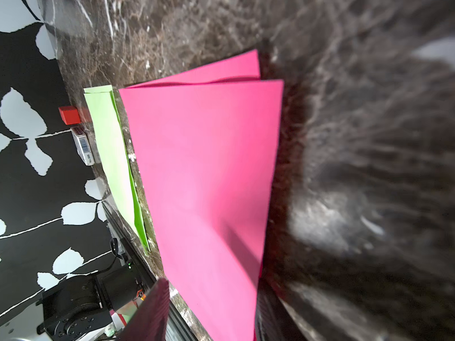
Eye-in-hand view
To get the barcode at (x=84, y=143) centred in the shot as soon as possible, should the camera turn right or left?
left
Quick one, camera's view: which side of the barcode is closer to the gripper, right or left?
right
